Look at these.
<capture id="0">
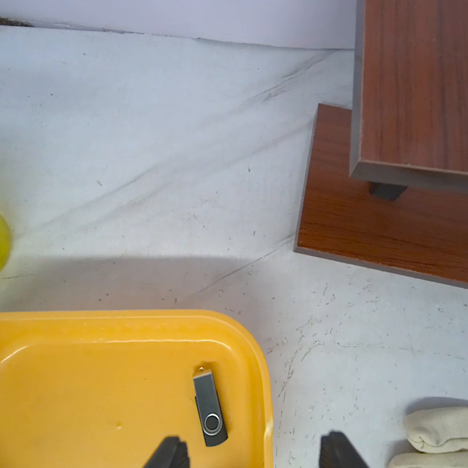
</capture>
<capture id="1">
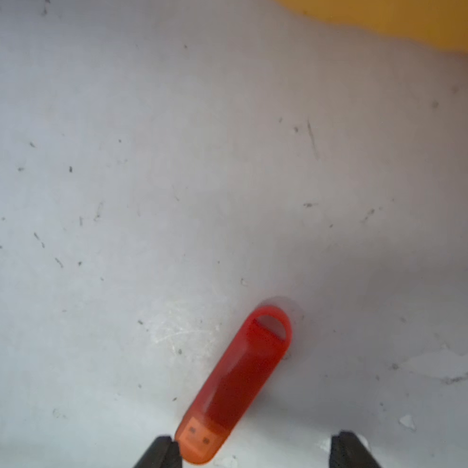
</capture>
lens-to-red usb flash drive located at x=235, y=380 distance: 11 cm
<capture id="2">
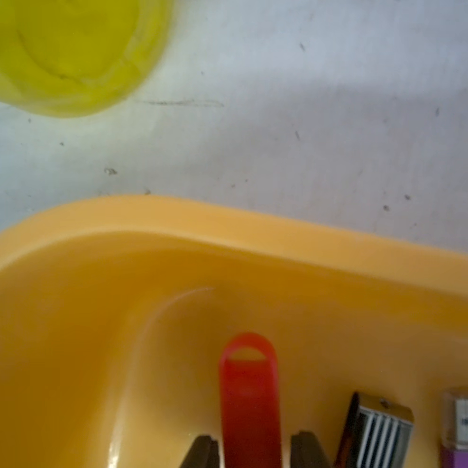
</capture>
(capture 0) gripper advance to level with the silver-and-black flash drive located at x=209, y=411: 12 cm
